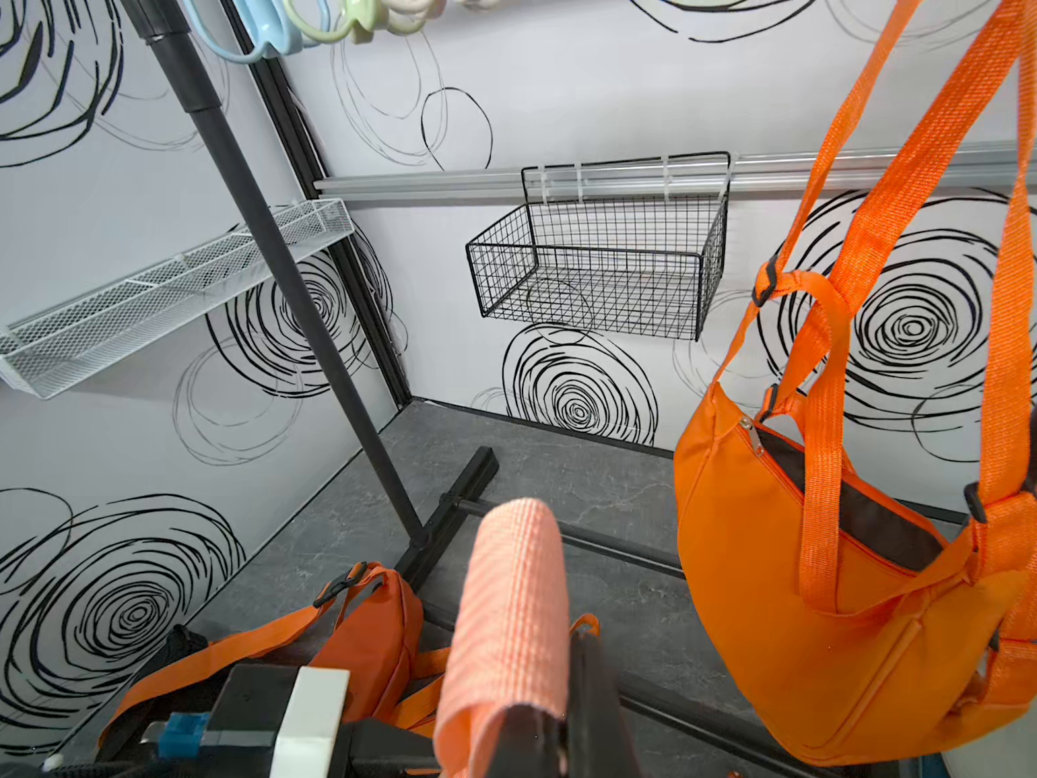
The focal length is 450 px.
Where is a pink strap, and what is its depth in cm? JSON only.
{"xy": [510, 652], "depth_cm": 7.5}
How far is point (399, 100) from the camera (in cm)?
65.4
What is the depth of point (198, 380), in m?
0.681
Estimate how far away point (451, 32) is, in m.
0.566
